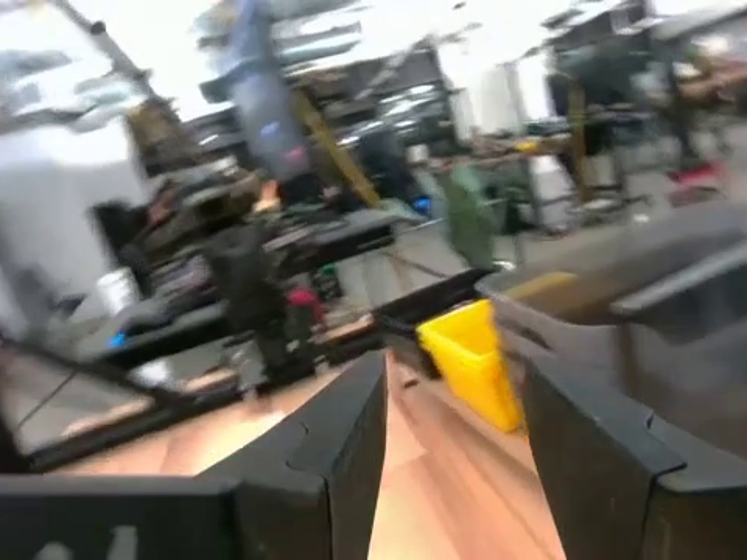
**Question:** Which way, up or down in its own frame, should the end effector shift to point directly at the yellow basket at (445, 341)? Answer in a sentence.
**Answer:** The gripper should go down.

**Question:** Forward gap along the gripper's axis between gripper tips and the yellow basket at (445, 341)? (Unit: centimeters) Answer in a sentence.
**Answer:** It's 27.5 cm.

